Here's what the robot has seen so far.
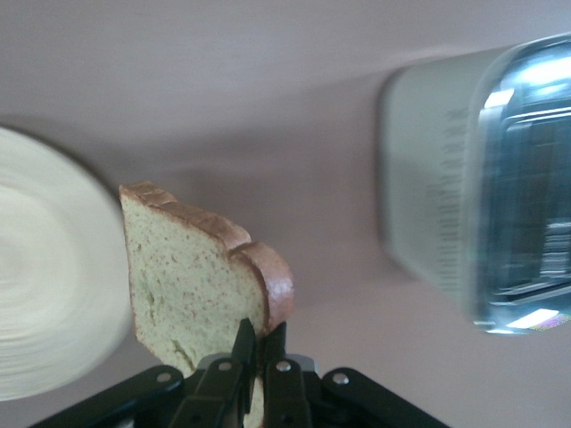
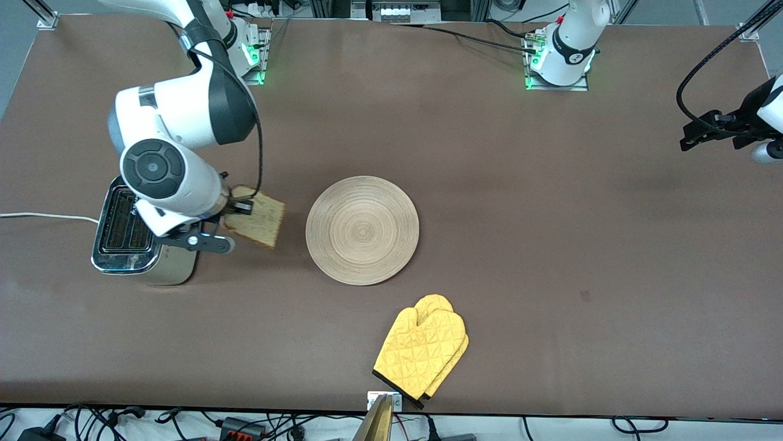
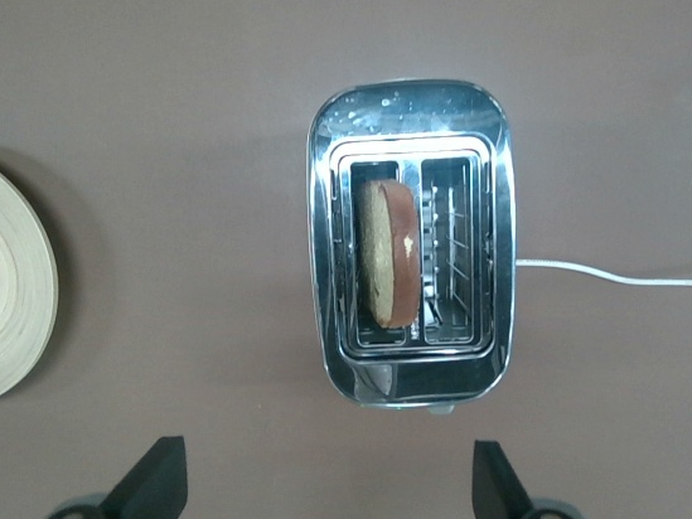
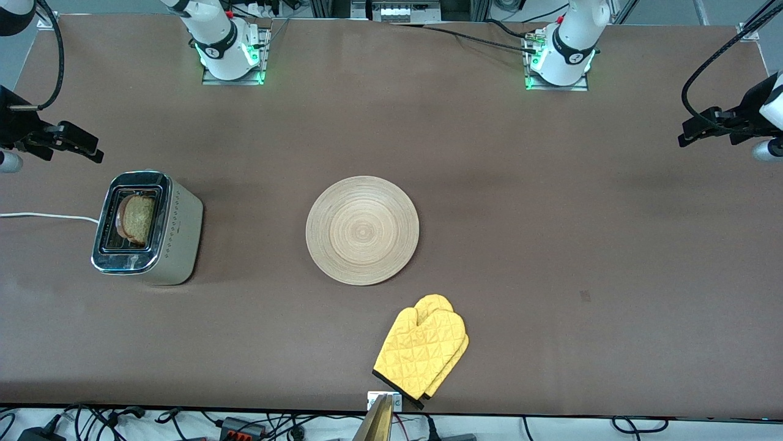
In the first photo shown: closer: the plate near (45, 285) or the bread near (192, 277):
the bread
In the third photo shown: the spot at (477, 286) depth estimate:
0.381 metres
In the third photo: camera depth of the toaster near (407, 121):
0.353 metres
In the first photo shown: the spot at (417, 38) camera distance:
0.392 metres
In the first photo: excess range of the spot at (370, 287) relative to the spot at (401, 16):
0.103 metres
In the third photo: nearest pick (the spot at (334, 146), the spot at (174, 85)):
the spot at (334, 146)
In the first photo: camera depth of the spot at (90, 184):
0.370 metres
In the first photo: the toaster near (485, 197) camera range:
0.262 metres
